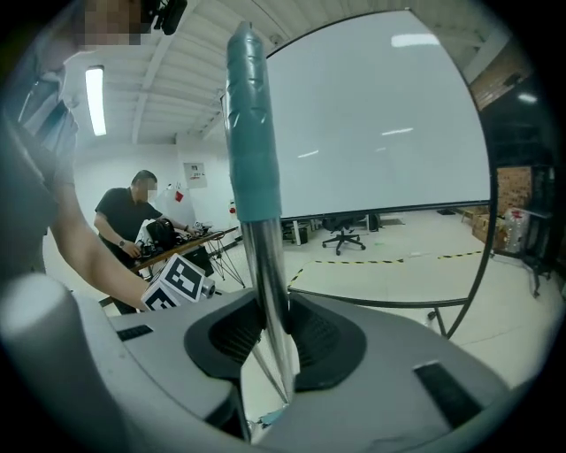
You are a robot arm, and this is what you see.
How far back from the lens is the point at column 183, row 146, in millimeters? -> Roughly 2290 mm.
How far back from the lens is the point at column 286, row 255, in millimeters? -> Roughly 2189 mm.
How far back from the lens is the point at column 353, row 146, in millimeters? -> Roughly 401 mm.
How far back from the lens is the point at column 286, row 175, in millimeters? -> Roughly 577 mm.
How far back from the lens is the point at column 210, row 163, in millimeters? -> Roughly 2854 mm.
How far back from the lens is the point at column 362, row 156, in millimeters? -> Roughly 395 mm.
